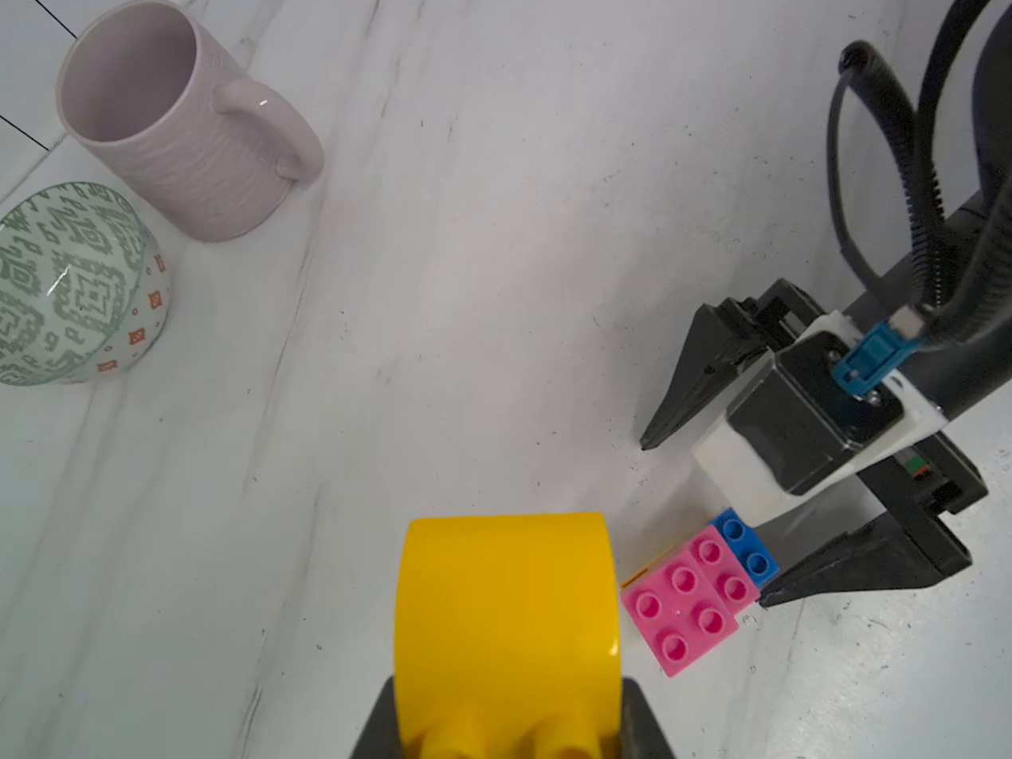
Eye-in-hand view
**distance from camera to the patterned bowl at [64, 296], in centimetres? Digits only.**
33.5

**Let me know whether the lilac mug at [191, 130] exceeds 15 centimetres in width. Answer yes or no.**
no

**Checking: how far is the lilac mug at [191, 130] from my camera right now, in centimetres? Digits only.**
28.7

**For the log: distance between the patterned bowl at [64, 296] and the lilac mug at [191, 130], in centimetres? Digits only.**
14.0

